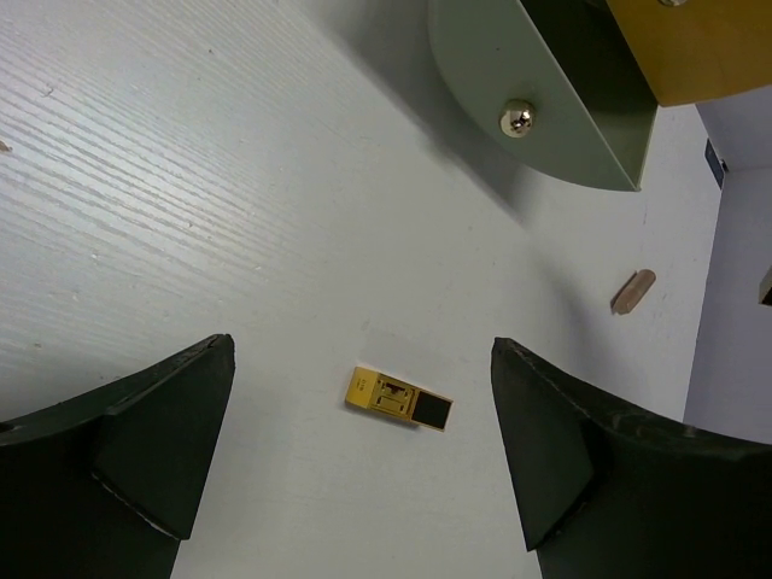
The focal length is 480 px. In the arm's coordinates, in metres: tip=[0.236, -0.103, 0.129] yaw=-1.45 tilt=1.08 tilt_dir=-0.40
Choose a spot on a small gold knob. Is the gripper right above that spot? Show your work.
Small gold knob: at (519, 113)
Going straight down, the gripper lands at: (207, 323)
Offset right in the picture: about 0.162 m
Offset up in the picture: about 0.125 m
Picture right, in the arm's axes = (cos(yaw), sin(yaw)) = (cos(-1.45), sin(-1.45)) = (0.121, -0.993)
Picture up, in the arm's axes = (-sin(yaw), cos(yaw)) = (0.993, 0.121)
Move = offset right * picture right + offset up * picture up = 0.162 * (0.121, -0.993) + 0.125 * (0.993, 0.121) = (0.144, -0.146) m
Target = tip + move = (0.236, -0.103) + (0.144, -0.146) = (0.380, -0.249) m
Length of the move = sqrt(0.144^2 + (-0.146)^2) = 0.205 m
Lined up (within 0.02 m)? 0.205 >= 0.02, so no
